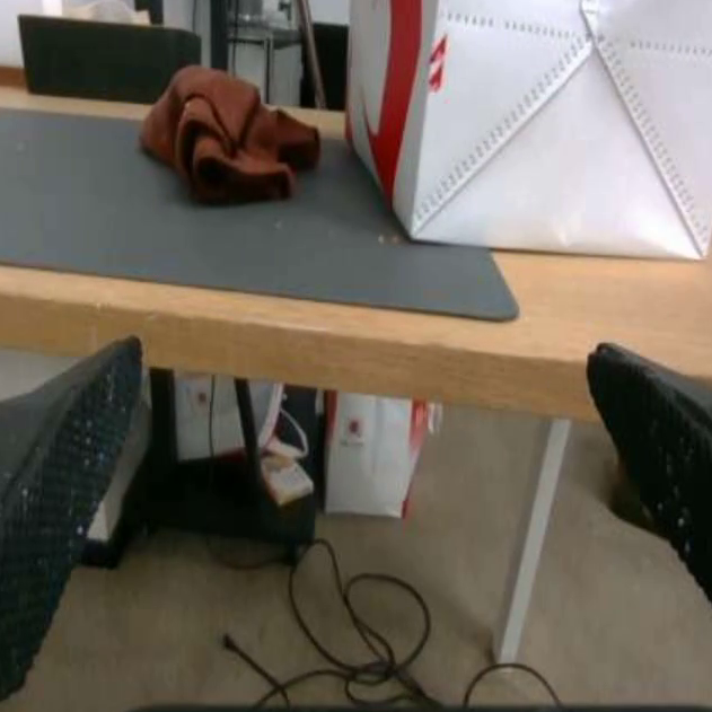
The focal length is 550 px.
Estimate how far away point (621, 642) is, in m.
1.121
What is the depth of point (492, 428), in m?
1.662
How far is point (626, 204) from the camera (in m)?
0.327
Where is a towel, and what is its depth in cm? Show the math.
Pixel: (237, 150)
Edges: (192, 194), (260, 98)
Span in the image = √((260 - 192)² + (194 - 98)²) = 118 px
Physical span ≈ 8.5 cm
Depth = focal length · physical span / span in the image = 550 · 8.5 / 118 = 39.6 cm
